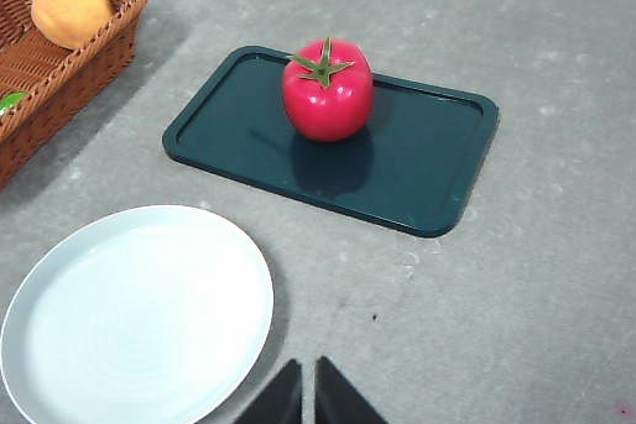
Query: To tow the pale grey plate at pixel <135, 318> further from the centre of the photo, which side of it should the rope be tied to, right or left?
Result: Left.
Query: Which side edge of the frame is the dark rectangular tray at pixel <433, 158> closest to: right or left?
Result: Right.
